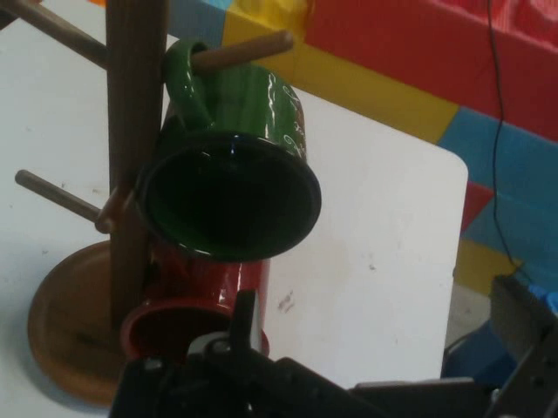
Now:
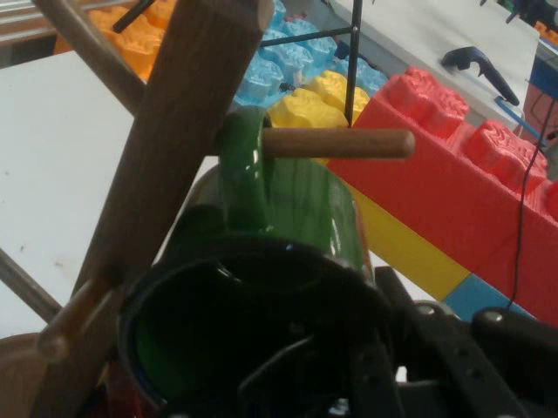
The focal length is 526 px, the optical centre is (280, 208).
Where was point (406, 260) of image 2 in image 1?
[399, 111]
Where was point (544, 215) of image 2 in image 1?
[515, 33]
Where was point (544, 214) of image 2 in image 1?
[515, 32]
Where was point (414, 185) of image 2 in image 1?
[389, 38]
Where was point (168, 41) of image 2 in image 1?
[109, 17]
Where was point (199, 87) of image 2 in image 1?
[138, 41]
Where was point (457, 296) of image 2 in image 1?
[452, 132]
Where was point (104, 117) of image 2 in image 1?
hidden
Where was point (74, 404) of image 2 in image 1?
[138, 277]
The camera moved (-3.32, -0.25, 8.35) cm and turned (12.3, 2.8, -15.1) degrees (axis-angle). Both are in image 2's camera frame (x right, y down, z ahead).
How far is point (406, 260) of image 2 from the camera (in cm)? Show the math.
Same point in image 1: (399, 111)
Lens distortion: small
Without the rotation = (399, 111) rotated by (-12.3, -2.8, 15.1) degrees = (377, 254)
Parallax in x = 377 − 406 = -29 px
Pixels from centre = 377 − 280 = 97 px
Depth = (focal length × move right − pixels from centre × move ahead) ÷ parallax = (526 × (-3.32) − 97 × 8.35) ÷ (-29) = (-1746.32 − 809.95) ÷ (-29) = -2556.27 ÷ (-29) = 88.1 cm
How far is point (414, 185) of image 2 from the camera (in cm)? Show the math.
Same point in image 1: (389, 38)
Lens distortion: small
Without the rotation = (389, 38) rotated by (-12.3, -2.8, 15.1) degrees = (383, 185)
Parallax in x = 383 − 414 = -31 px
Pixels from centre = 383 − 280 = 103 px
Depth = (focal length × move right − pixels from centre × move ahead) ÷ parallax = (526 × (-3.32) − 103 × 8.35) ÷ (-31) = (-1746.32 − 860.05) ÷ (-31) = -2606.37 ÷ (-31) = 84.1 cm
